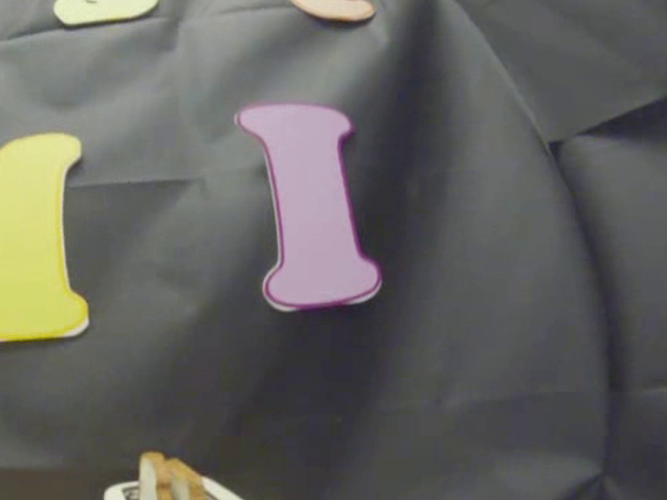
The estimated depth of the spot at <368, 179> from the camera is 23.6 in.
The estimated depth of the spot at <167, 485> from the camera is 12.0 in.
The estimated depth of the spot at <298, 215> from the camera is 21.4 in.
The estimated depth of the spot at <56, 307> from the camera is 16.9 in.
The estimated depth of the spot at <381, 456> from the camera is 20.2 in.
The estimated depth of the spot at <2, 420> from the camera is 14.3 in.
